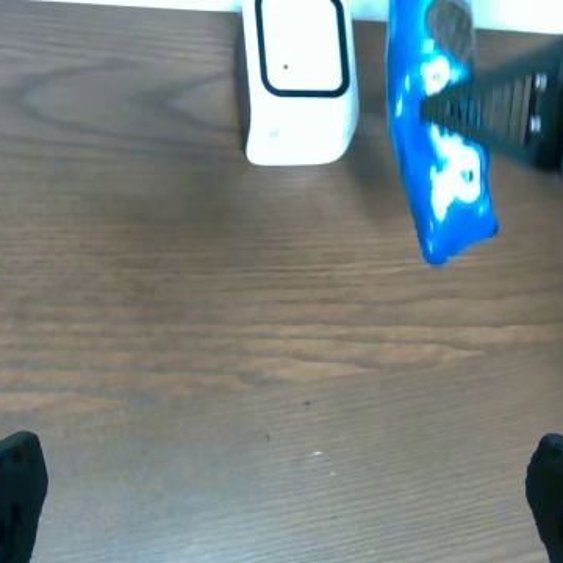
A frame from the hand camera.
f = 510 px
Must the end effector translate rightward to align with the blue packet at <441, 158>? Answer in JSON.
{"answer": true}
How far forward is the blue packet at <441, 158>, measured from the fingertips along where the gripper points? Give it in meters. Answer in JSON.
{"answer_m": 0.224}
